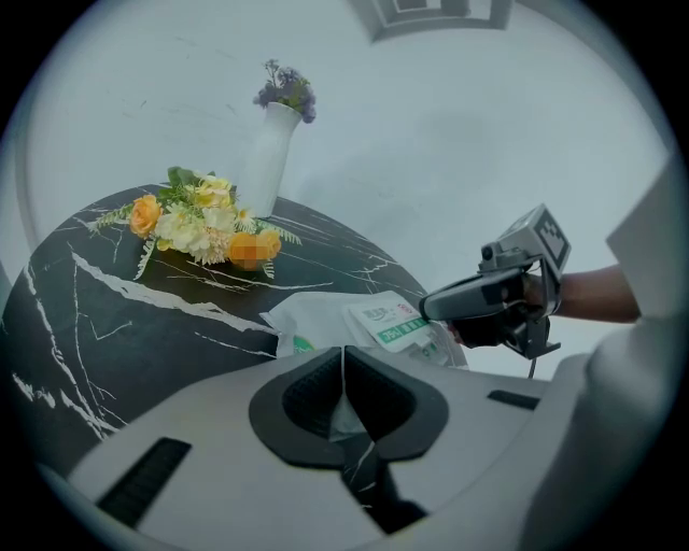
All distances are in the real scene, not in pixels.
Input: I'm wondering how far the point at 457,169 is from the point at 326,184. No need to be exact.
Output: 0.51 m
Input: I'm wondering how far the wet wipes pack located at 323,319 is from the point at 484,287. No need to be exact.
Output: 0.15 m
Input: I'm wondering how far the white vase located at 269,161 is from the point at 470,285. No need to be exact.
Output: 0.39 m
